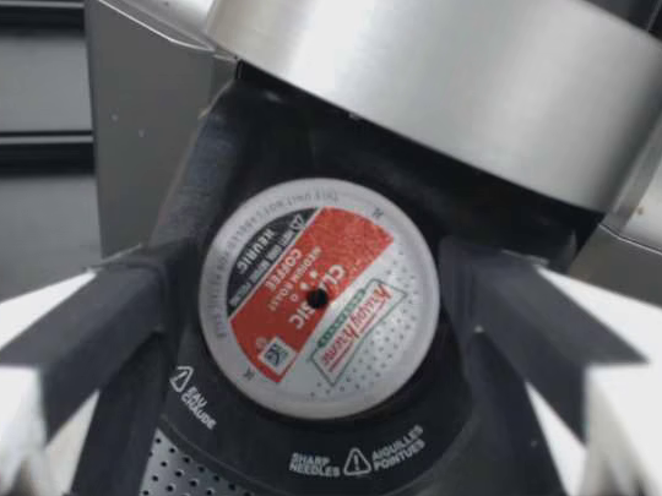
Range to point column 65, row 50? Give it in inches. Answer in a sentence.
Answer: The distance between the camera and point column 65, row 50 comes out to 24.5 in.
Range to point column 656, row 216? Give it in inches. Answer in a sentence.
Answer: The distance between the camera and point column 656, row 216 comes out to 9.0 in.
Range to point column 74, row 113? Give it in inches. Answer in a sentence.
Answer: The distance between the camera and point column 74, row 113 comes out to 22.6 in.
Range to point column 37, row 83? Give it in inches. Answer in a sentence.
Answer: The distance between the camera and point column 37, row 83 comes out to 23.1 in.
Range to point column 177, row 48? Give it in inches. Answer in a sentence.
Answer: The distance between the camera and point column 177, row 48 comes out to 9.0 in.
Range to point column 656, row 143? Give it in inches. Answer in a sentence.
Answer: The distance between the camera and point column 656, row 143 comes out to 9.0 in.
Is point column 7, row 132 less than 16 in away from where the picture was taken? (yes/no)
Answer: No
